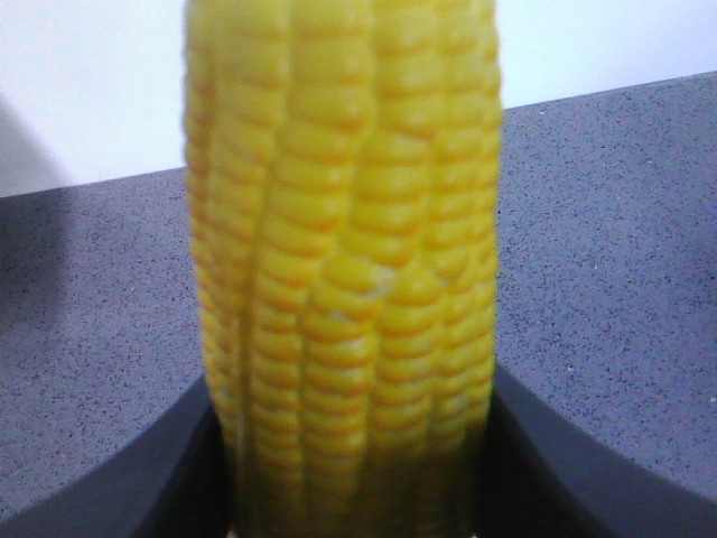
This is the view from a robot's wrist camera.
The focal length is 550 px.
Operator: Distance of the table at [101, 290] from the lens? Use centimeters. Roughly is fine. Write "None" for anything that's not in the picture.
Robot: About 49 centimetres
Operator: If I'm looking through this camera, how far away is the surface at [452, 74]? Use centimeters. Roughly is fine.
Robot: About 7 centimetres
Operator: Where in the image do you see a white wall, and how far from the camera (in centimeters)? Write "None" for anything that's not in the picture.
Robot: [80, 80], 43 centimetres
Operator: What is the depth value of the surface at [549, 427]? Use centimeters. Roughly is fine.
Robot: About 8 centimetres
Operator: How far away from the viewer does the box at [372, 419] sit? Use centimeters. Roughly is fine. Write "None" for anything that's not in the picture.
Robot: None
